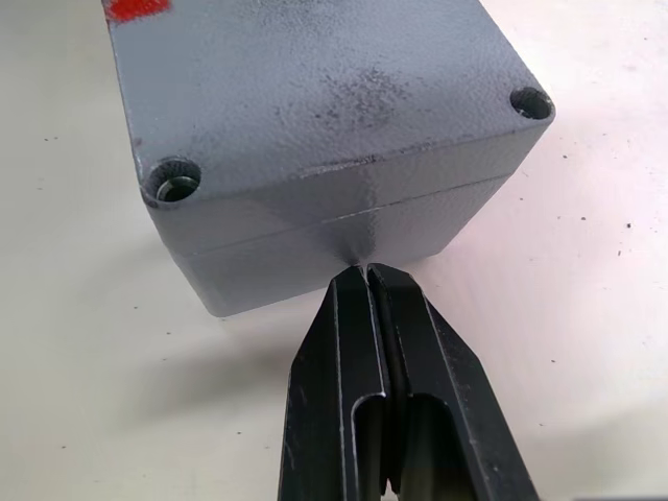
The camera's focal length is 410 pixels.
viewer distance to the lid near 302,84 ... 2.7 in.
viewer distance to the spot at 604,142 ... 5.7 in.
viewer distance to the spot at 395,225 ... 3.4 in.
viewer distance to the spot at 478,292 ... 4.6 in.
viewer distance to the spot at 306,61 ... 2.7 in.
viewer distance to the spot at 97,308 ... 4.2 in.
